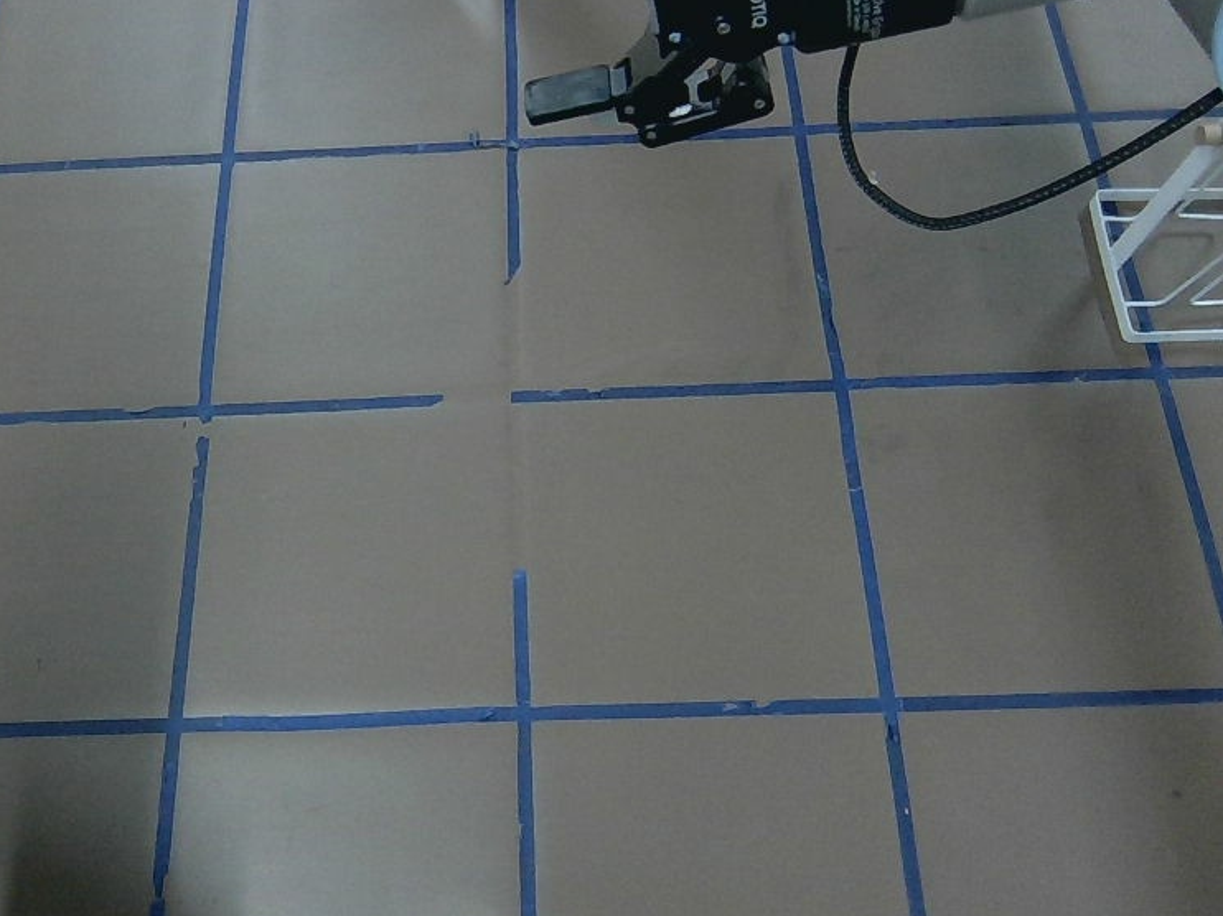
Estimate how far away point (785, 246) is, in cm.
92.7
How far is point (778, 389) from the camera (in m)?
0.871
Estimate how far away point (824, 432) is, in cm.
86.0
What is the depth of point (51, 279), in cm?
95.1
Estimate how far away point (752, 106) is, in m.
0.493
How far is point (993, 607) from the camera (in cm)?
79.9
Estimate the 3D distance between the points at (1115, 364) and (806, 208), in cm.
26.0
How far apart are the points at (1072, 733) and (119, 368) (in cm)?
74.0
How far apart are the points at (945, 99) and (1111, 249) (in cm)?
18.8
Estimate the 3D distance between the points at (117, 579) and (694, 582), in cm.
41.8
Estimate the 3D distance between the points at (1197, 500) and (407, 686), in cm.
58.0
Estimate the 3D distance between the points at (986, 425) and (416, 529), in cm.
43.0
